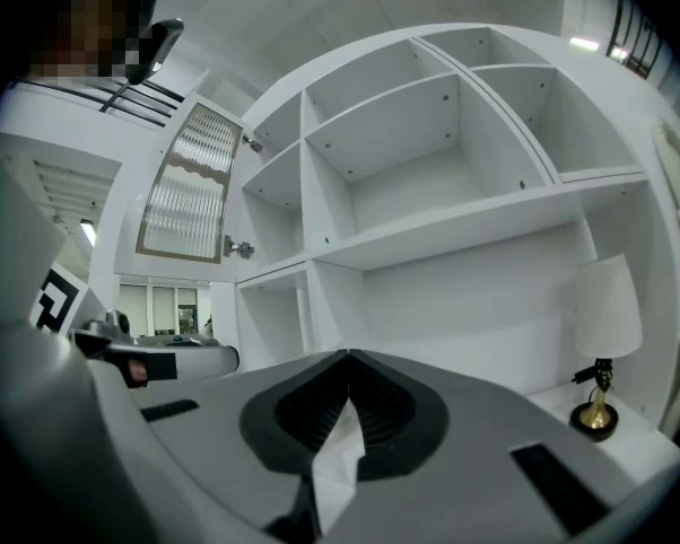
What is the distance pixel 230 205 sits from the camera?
0.457m

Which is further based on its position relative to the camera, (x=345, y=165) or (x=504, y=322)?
(x=345, y=165)

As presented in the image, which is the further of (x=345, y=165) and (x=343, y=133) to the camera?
(x=345, y=165)

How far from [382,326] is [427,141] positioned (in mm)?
549

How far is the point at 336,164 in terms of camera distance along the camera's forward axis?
1.513 ft

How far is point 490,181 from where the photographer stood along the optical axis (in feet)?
0.911

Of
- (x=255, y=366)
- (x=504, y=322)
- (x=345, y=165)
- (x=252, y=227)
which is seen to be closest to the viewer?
(x=504, y=322)

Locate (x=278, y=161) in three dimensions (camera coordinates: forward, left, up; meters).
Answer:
(0.424, 0.178, 0.312)

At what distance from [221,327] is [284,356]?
90.2 centimetres

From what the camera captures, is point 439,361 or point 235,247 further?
point 235,247

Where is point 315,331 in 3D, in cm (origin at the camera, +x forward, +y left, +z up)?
(28.7, 4.3, -10.3)

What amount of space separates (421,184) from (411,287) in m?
0.302

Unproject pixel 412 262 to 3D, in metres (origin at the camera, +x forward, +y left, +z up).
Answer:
(0.435, -0.196, 0.026)

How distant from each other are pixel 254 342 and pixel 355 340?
28.2 centimetres

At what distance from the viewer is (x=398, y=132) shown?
35.4 centimetres

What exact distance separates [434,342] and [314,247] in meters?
0.378

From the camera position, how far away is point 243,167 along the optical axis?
0.509 meters

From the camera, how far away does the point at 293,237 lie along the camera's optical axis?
67.4 centimetres

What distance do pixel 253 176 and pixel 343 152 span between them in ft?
0.934

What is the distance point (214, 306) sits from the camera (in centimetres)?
117.6

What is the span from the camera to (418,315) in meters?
0.415

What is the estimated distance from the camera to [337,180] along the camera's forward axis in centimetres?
47.7

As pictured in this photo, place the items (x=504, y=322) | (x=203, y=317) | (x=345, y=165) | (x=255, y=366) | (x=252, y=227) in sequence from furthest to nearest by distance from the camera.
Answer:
(x=203, y=317), (x=252, y=227), (x=345, y=165), (x=255, y=366), (x=504, y=322)
